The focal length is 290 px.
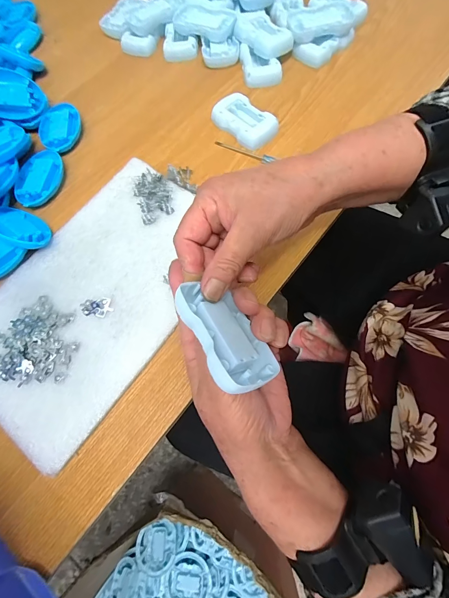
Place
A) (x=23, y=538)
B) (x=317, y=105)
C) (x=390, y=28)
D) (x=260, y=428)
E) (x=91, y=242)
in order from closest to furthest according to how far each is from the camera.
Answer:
(x=260, y=428) → (x=23, y=538) → (x=91, y=242) → (x=317, y=105) → (x=390, y=28)

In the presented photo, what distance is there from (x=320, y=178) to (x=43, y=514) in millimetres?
353

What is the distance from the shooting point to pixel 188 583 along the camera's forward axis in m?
0.682

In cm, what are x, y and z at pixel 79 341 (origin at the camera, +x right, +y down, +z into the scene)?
(-14.4, 4.2, 29.3)

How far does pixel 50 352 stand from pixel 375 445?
13.31 inches

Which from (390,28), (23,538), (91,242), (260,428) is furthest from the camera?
(390,28)

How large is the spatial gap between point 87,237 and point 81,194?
0.239 feet

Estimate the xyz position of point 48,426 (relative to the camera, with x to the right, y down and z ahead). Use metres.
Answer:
(-0.161, 0.116, 0.267)

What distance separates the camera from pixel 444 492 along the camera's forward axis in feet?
0.630

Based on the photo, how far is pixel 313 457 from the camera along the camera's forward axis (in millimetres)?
238

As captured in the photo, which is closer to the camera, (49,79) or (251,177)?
(251,177)

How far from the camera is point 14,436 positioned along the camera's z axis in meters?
0.268

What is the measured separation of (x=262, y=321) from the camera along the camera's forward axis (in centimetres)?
21.6

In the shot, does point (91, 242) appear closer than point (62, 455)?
No

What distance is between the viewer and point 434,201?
0.218m

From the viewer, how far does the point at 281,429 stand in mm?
222

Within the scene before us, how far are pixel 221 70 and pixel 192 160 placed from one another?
0.587 feet

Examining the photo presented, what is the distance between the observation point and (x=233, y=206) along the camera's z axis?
0.209 meters

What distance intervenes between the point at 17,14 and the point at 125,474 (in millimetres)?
758

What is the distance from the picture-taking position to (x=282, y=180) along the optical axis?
0.205 metres

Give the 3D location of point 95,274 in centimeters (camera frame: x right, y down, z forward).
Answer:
(-14.1, -2.6, 32.0)

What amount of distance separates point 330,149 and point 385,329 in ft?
0.682
